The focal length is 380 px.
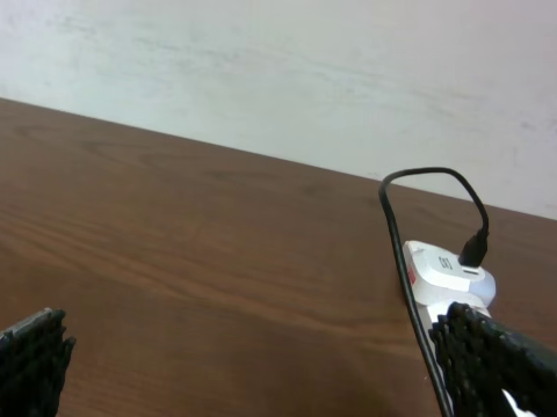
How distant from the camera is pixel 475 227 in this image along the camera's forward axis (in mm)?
524

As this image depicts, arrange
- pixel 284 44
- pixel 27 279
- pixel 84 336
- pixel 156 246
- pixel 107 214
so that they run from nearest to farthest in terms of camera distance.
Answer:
pixel 84 336 < pixel 27 279 < pixel 156 246 < pixel 107 214 < pixel 284 44

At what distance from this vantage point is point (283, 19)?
0.528 meters

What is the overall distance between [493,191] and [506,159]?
5.6cm

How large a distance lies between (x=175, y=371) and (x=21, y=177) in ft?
1.085

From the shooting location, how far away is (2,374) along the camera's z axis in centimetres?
6.8

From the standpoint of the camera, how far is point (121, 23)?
54.6 cm

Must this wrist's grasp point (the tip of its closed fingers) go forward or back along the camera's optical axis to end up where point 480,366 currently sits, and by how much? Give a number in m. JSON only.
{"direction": "back", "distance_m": 0.018}

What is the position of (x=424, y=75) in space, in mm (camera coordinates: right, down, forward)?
(204, -188, 550)

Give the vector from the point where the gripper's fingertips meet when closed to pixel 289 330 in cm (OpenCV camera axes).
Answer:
(1.8, 6.7, 21.9)

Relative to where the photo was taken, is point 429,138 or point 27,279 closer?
point 27,279

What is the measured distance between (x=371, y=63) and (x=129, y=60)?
36.9 centimetres

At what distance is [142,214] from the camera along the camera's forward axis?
411mm

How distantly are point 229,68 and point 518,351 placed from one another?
0.563 m

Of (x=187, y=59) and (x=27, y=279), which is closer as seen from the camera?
(x=27, y=279)

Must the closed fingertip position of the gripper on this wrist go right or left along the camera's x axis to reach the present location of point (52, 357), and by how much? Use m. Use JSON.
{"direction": "left", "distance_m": 0.045}

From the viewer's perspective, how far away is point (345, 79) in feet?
1.842

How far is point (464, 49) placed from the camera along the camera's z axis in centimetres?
52.8

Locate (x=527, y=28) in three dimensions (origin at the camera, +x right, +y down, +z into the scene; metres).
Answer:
(0.317, -0.232, 0.510)

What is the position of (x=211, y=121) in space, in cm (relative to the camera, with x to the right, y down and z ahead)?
(-11.0, -14.4, 61.1)

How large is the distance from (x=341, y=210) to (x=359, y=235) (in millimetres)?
56

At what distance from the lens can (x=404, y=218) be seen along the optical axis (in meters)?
0.513

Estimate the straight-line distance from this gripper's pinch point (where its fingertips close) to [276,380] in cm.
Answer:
20.0

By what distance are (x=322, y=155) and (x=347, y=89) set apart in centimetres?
11.1

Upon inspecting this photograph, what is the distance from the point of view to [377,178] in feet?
2.009

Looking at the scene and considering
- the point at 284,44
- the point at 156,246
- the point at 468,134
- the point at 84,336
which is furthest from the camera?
the point at 468,134
